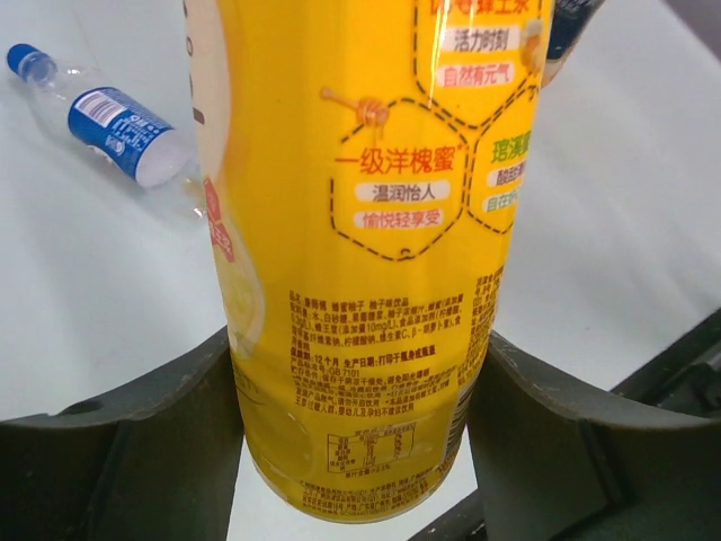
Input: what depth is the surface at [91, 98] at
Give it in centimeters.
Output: 37.0
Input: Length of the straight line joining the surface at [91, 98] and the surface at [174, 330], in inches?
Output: 8.2
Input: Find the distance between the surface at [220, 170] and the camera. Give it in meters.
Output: 0.073
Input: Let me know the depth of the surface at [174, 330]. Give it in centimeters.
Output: 37.0
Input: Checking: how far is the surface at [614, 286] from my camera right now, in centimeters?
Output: 43.6
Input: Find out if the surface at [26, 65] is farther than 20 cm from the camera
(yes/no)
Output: Yes.
